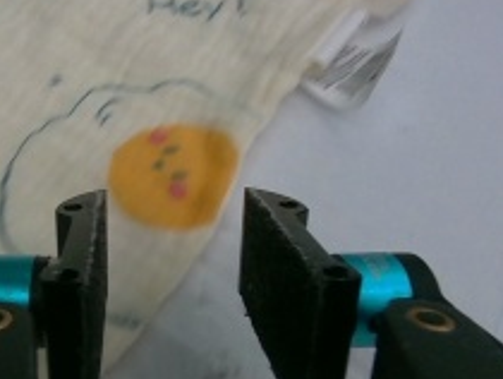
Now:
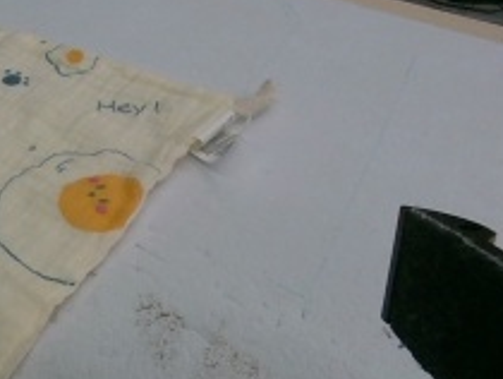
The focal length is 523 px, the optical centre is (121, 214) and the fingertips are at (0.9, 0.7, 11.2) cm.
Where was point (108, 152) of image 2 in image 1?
[173, 84]
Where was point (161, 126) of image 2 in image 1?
[251, 38]
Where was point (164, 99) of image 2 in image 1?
out of view
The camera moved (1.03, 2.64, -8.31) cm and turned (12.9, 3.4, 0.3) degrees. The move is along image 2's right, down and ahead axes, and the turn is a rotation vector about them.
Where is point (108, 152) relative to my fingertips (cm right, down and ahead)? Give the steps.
Same point in image 1: (173, 84)
Lens distortion: small
Without the rotation = (173, 84) rotated by (-12.9, -3.4, -0.3) degrees = (140, 204)
Parallax in y = 204 - 152 = 52 px
Pixels from centre = 204 - 214 = -10 px
Depth = (focal length * move down - pixels from centre * move ahead) / parallax = (523 * 2.64 - (-10) * (-8.31)) / 52 = (1380.72 - 83.1) / 52 = 1297.62 / 52 = 25.0 cm
Right of the camera = (x - centre x) * depth / focal length = (108 - 121) * 25.0 / 523 = -0.6 cm
Down from the camera = (y - centre y) * depth / focal length = (152 - 214) * 25.0 / 523 = -3.0 cm
Offset = (right, down, depth) - fingertips = (-0.6, -3.0, 25.0) - (0.9, 0.7, 11.2) = (-1.5, -3.7, 13.8) cm
Would closing now pinch that exact spot? no
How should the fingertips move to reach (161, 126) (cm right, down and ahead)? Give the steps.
Same point in image 1: (251, 38)
Lens distortion: small
Without the rotation = (251, 38) rotated by (-12.9, -3.4, -0.3) degrees = (212, 163)
Parallax in x = 212 - 161 = 51 px
Pixels from centre = 212 - 121 = 91 px
Depth = (focal length * move right - pixels from centre * move ahead) / parallax = (523 * 1.03 - 91 * (-8.31)) / 51 = (538.69 - (-756.21)) / 51 = 1294.9 / 51 = 25.4 cm
Right of the camera = (x - centre x) * depth / focal length = (161 - 121) * 25.4 / 523 = 1.9 cm
Down from the camera = (y - centre y) * depth / focal length = (126 - 214) * 25.4 / 523 = -4.3 cm
Offset = (right, down, depth) - fingertips = (1.9, -4.3, 25.4) - (0.9, 0.7, 11.2) = (1.0, -5.0, 14.2) cm
Would closing now pinch that exact spot? no
